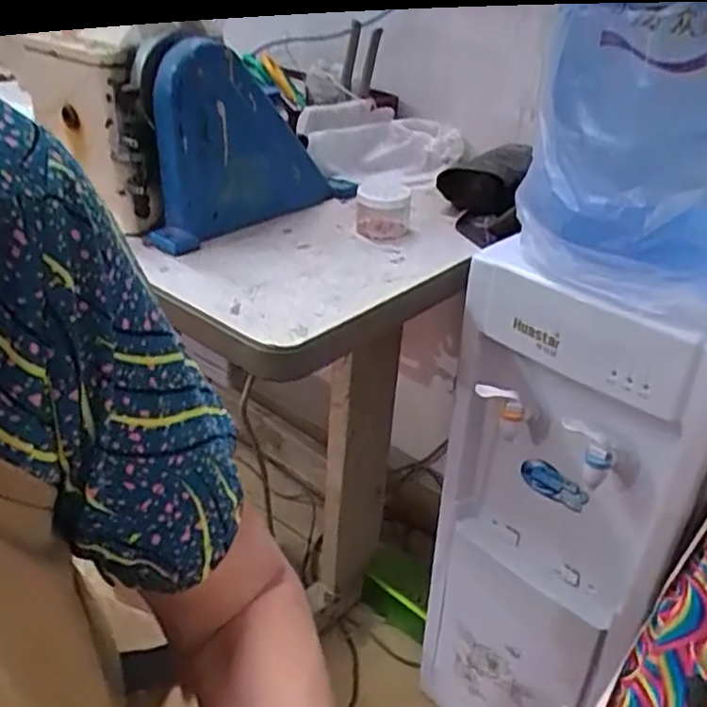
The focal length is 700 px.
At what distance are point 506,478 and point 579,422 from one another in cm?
14.9

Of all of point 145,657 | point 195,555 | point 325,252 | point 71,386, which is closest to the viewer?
point 71,386

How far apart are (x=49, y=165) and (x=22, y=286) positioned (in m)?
0.043

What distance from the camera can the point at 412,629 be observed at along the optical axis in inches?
49.30

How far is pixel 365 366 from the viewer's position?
1241 mm

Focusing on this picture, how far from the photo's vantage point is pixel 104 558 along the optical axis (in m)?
0.301

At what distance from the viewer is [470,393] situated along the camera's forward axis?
79.1 cm

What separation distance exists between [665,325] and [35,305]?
0.552 meters

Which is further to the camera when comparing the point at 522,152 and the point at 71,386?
the point at 522,152

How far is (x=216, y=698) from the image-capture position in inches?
12.67

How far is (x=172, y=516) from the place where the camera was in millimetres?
298

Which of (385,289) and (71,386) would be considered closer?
(71,386)

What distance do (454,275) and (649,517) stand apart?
33.8cm

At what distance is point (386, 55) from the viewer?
110.4 centimetres

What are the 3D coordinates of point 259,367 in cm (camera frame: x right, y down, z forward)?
(-8.8, 1.3, 66.0)

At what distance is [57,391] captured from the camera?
0.241 m

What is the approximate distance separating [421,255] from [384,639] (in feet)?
2.453

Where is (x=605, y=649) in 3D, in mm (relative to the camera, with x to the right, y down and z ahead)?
(284, 334, 790)

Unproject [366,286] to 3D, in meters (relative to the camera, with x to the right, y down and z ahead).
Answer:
(0.014, -0.075, 0.783)

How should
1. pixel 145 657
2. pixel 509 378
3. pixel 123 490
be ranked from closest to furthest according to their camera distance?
pixel 123 490 → pixel 145 657 → pixel 509 378

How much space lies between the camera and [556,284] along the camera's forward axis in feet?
2.258

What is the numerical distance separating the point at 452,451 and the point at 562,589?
20.8 centimetres

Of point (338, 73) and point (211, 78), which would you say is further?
point (338, 73)
